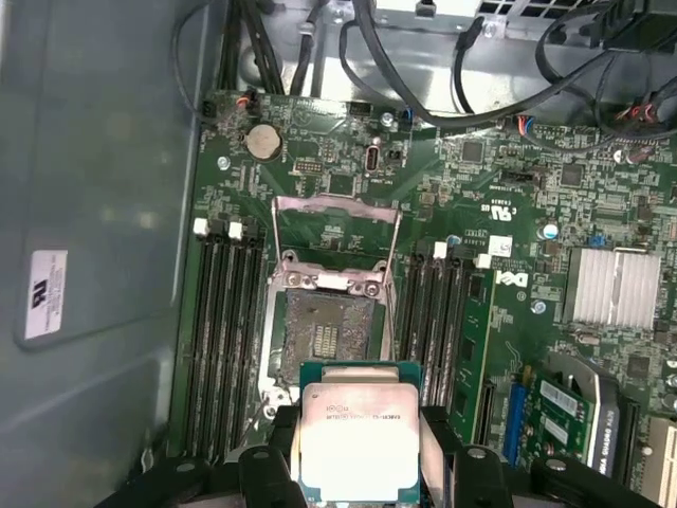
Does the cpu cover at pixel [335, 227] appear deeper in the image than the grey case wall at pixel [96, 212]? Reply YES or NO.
YES

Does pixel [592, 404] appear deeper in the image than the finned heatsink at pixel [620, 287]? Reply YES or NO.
NO

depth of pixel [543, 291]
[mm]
Approximately 243 millimeters.

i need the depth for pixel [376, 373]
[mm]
Its depth is about 158 millimeters.

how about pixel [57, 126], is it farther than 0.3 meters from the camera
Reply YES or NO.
NO

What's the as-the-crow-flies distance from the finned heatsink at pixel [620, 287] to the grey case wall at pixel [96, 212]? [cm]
My estimate is 26.5 centimeters.

